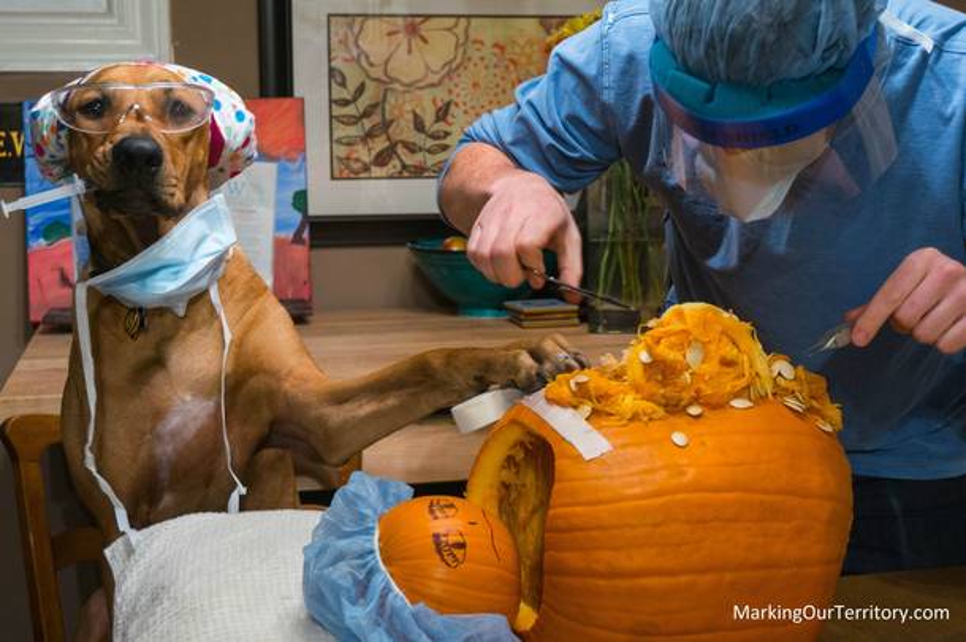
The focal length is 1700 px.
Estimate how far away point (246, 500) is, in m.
2.211
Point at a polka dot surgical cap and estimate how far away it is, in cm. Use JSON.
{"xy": [220, 124], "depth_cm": 215.0}
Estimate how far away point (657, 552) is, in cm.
158.8
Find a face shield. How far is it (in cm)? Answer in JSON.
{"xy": [773, 137], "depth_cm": 158.7}
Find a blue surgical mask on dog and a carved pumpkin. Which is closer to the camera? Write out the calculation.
Blue surgical mask on dog: at (173, 292), depth ~ 209.4 cm
Carved pumpkin: at (450, 557), depth ~ 155.1 cm
Comparison: 155.1 < 209.4
Closer to the camera: carved pumpkin
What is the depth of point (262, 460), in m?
2.209
